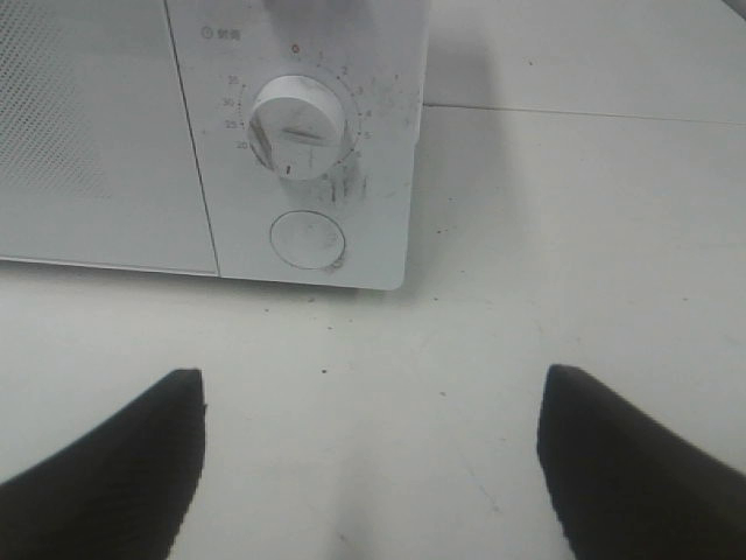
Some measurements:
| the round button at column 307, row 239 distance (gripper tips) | 0.162 metres |
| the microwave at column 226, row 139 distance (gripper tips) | 0.159 metres |
